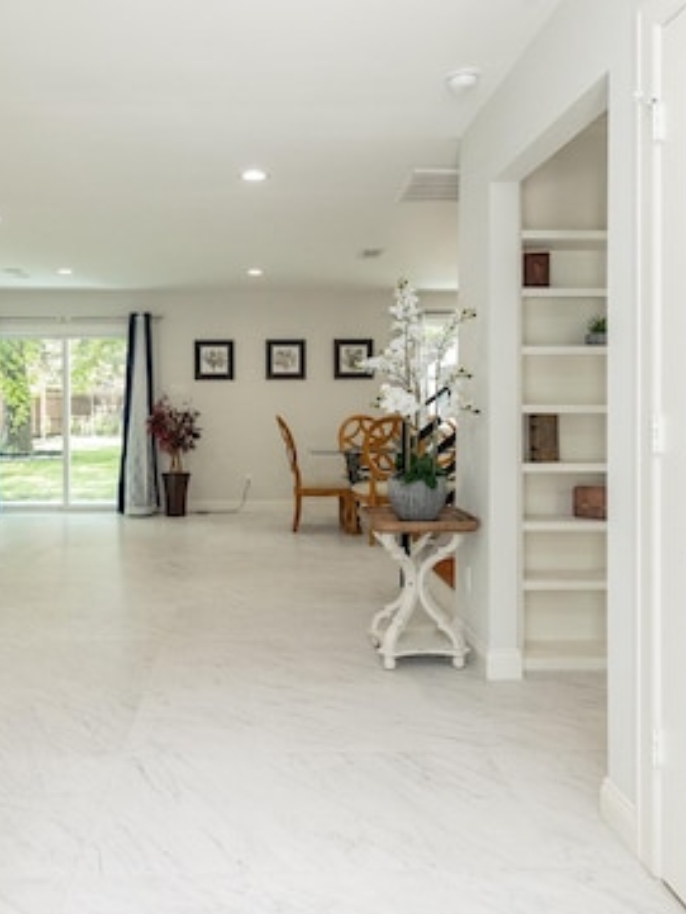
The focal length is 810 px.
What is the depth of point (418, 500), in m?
3.607
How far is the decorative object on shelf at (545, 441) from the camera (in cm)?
373.2
